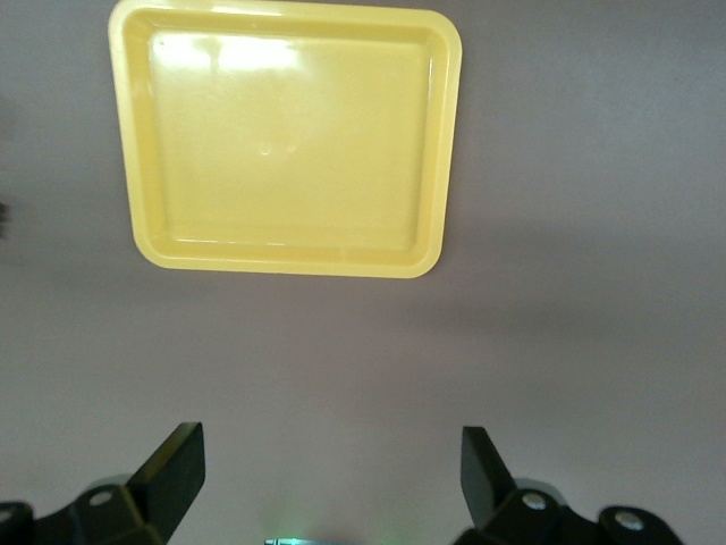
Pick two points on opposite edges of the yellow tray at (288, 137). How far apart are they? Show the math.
Physical span ≈ 33.6 cm
Edge pixels: (120, 131), (451, 144)
Span in the image = sqrt((451 - 120)^2 + (144 - 131)^2) = 331 px
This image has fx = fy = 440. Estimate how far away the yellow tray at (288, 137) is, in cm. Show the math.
Distance = focal length * physical span / span in the image = 440 * 33.6 / 331 = 44.7 cm
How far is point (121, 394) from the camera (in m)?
0.566
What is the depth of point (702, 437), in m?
0.598
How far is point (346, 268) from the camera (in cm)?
49.7
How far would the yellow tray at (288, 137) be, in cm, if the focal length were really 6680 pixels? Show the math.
Distance = focal length * physical span / span in the image = 6680 * 33.6 / 331 = 678.1 cm
